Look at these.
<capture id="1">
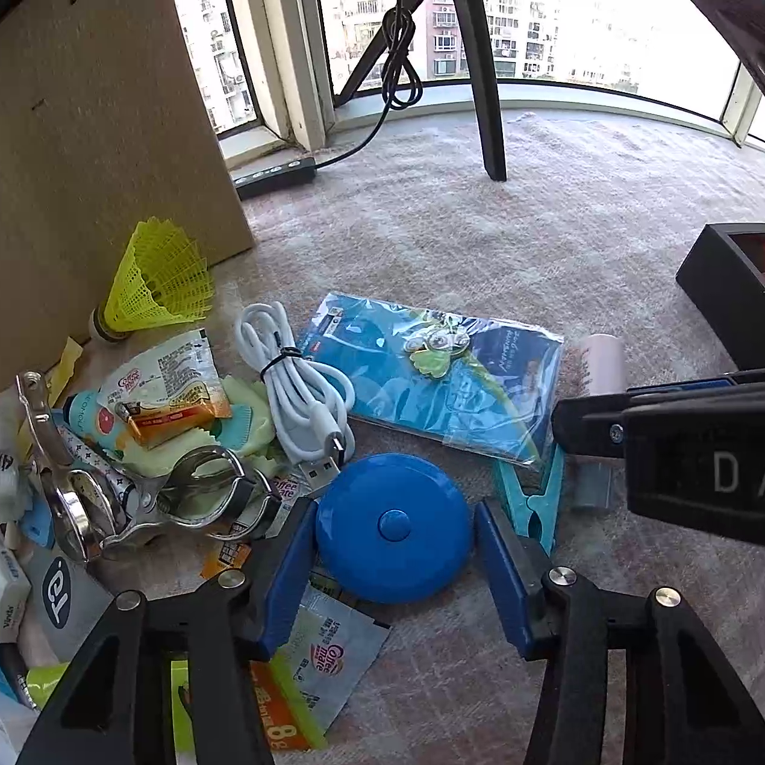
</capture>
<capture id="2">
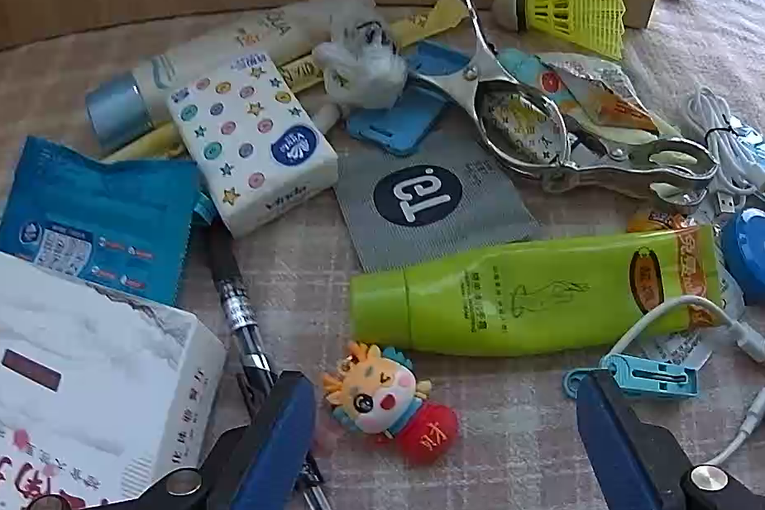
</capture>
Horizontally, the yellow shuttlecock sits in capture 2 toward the right.
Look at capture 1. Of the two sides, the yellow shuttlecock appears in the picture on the left.
